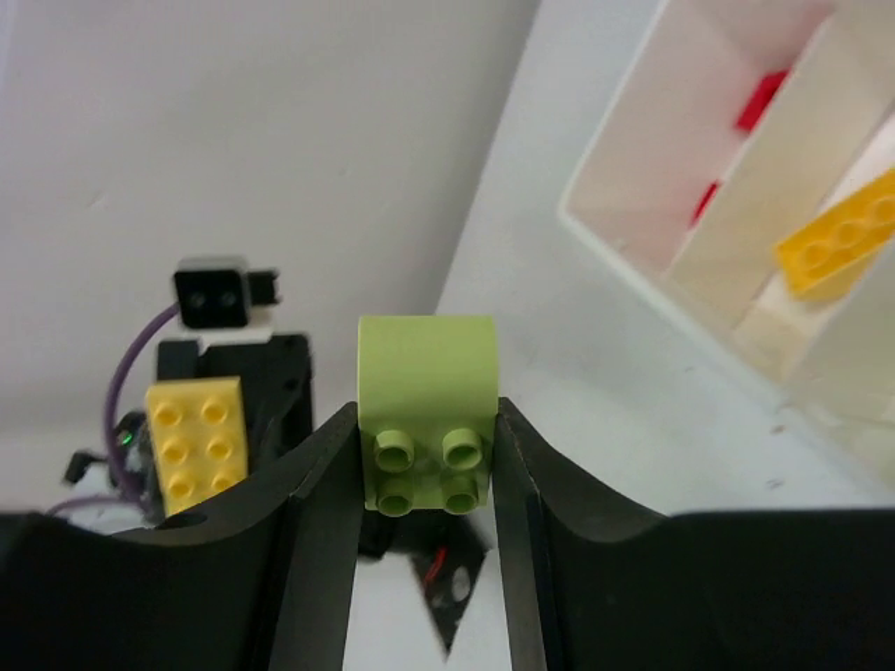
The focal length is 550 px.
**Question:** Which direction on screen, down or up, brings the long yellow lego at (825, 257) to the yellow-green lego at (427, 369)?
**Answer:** down

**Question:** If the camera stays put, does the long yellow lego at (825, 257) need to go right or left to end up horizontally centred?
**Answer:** left

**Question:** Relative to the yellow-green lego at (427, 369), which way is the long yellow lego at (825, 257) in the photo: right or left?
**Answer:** right

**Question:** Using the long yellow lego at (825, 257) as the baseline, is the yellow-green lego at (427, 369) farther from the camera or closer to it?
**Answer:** closer

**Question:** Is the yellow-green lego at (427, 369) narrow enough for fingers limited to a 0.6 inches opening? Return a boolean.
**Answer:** false

